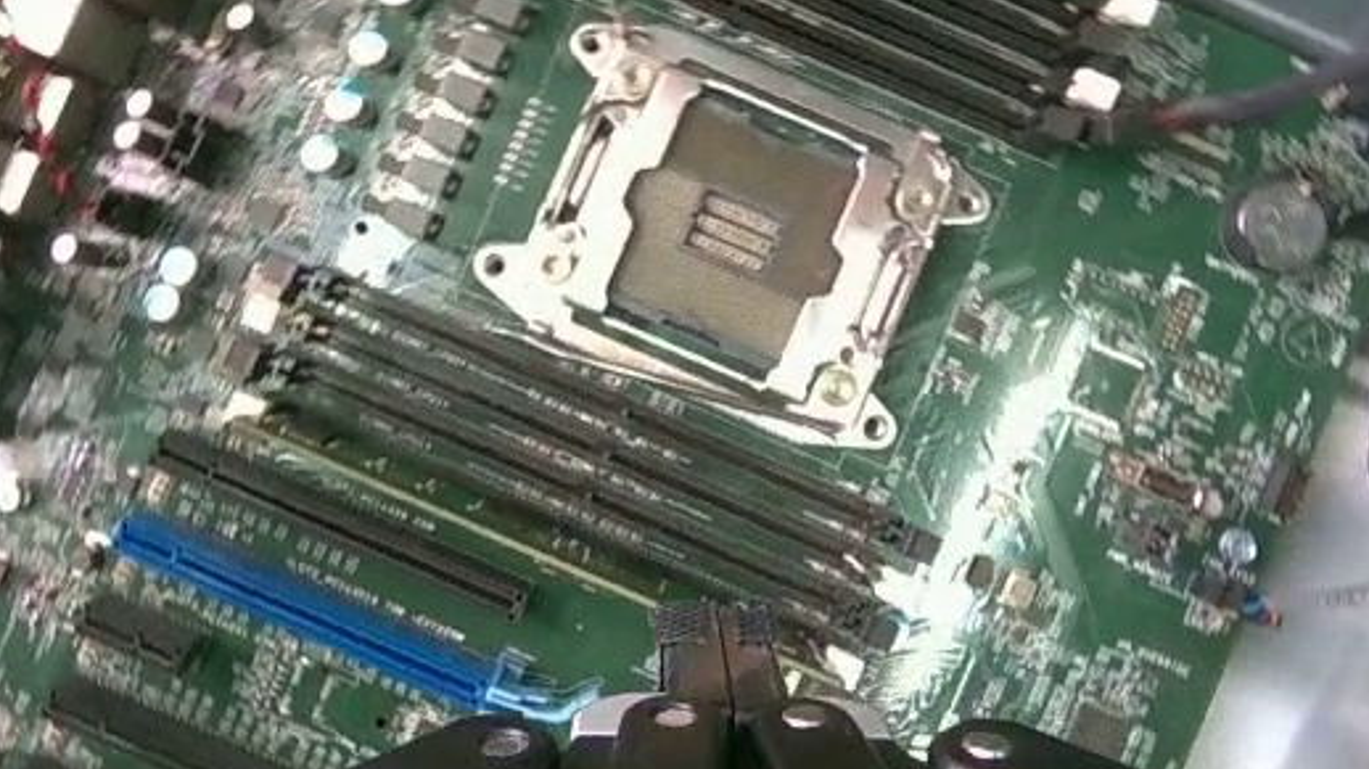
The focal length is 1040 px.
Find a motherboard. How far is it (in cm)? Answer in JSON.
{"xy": [598, 220], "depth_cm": 23.5}
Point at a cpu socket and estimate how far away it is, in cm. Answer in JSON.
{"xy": [728, 247], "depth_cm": 23.9}
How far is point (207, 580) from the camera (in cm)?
22.9
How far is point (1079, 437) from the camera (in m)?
0.239
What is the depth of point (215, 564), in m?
0.230
